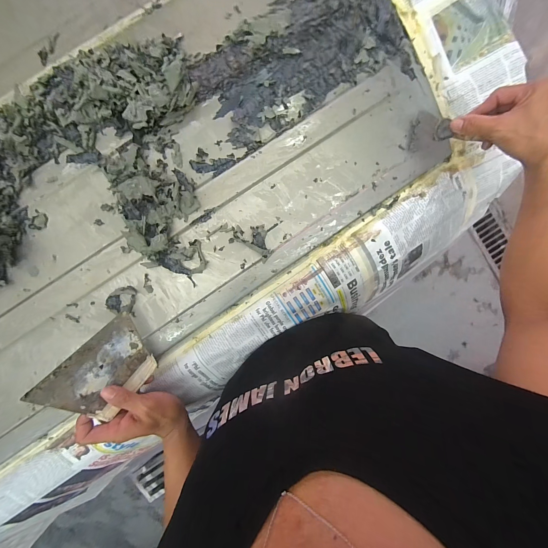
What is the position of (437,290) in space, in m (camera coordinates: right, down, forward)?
(1.295, 0.128, 1.912)

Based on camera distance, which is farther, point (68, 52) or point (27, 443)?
point (27, 443)

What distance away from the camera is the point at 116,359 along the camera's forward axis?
0.349m

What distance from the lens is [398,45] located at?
0.399 m

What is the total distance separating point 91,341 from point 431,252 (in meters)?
0.592

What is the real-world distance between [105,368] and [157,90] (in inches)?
16.10

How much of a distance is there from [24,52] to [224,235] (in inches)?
16.75

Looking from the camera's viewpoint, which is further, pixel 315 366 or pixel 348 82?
pixel 348 82

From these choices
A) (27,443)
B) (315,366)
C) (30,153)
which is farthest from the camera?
(27,443)

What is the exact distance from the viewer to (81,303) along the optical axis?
384mm

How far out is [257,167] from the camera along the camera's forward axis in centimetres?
39.0

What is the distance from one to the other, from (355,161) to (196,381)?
1.515 feet

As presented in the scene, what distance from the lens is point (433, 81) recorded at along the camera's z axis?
41.1 cm

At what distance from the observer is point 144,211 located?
0.352 metres

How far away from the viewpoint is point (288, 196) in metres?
0.403

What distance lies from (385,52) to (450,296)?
198.0cm

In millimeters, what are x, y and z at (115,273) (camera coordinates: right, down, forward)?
(-251, -2, 383)

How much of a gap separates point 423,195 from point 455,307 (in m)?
1.885

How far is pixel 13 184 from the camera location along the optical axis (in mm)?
356

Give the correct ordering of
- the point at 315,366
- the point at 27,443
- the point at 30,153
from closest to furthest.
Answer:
1. the point at 315,366
2. the point at 30,153
3. the point at 27,443

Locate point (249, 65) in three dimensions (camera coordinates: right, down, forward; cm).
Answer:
(-3.8, -32.6, 37.8)

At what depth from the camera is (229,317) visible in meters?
0.416
